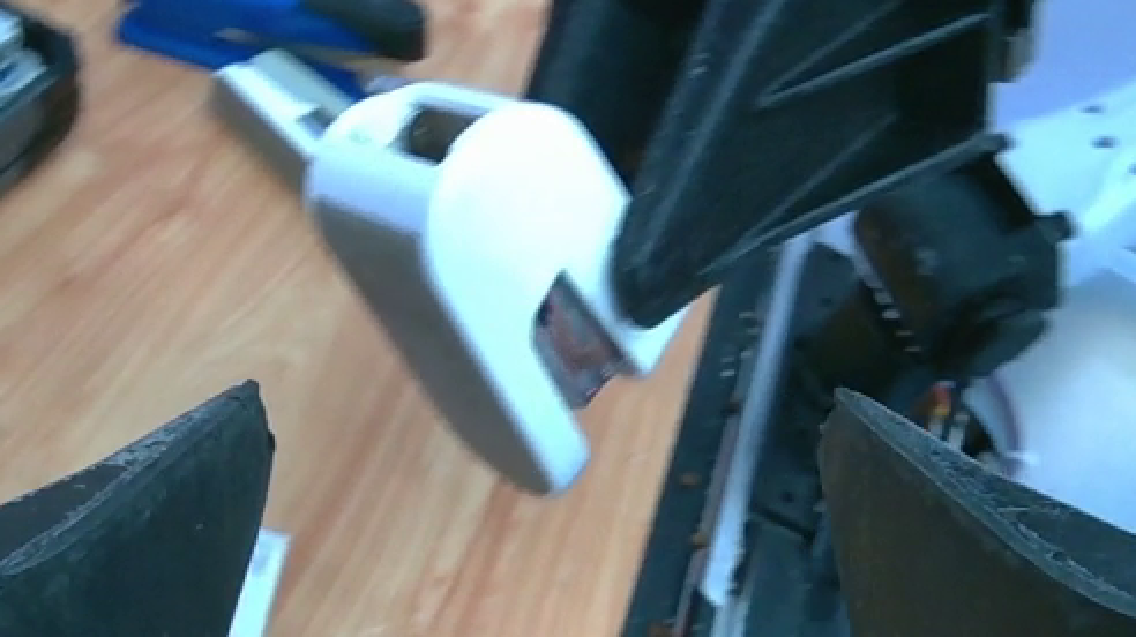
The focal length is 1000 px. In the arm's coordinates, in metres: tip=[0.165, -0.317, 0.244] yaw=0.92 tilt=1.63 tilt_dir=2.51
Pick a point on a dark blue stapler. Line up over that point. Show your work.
Dark blue stapler: pixel (206, 19)
Spot straight below the gripper: (544, 412)
Error right in the image ≈ -0.111 m
Error up in the image ≈ 0.337 m
Image right, in the arm's axes = (cos(yaw), sin(yaw)) = (cos(0.92), sin(0.92)) = (0.606, 0.796)
Image up, in the arm's axes = (-sin(yaw), cos(yaw)) = (-0.796, 0.606)
Move = error right * image right + error up * image up = -0.111 * (0.606, 0.796) + 0.337 * (-0.796, 0.606) = (-0.336, 0.116) m
New position = tip + move = (0.165, -0.317) + (-0.336, 0.116) = (-0.171, -0.201) m
Length of the move = sqrt((-0.336)^2 + 0.116^2) = 0.355 m
Already lined up (within 0.02 m)? 0.355 >= 0.02, so no
